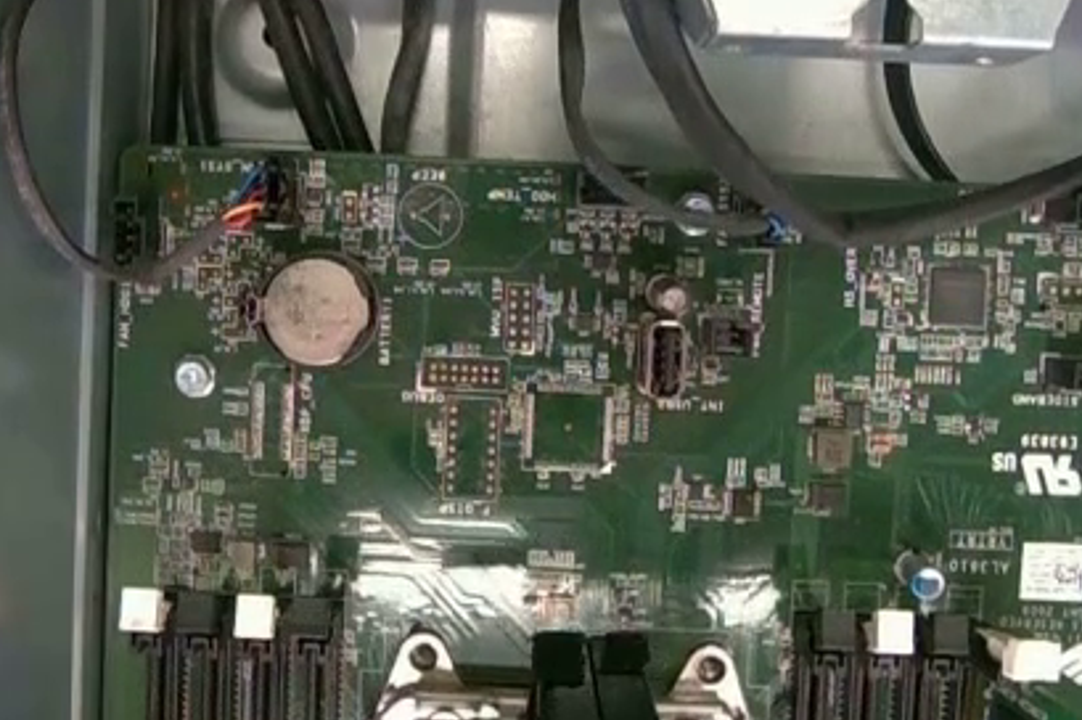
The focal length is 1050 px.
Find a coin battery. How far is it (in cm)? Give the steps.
Position in the image: (318, 305)
Edge pixels: (260, 312), (374, 312)
Apparent span = 374 − 260 = 114 px
True span ≈ 2.2 cm
Depth = focal length × true span ÷ apparent span = 1050 × 2.2 ÷ 114 = 20.3 cm
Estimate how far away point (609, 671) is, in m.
0.143
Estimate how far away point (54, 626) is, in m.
0.189
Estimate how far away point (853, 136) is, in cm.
21.4
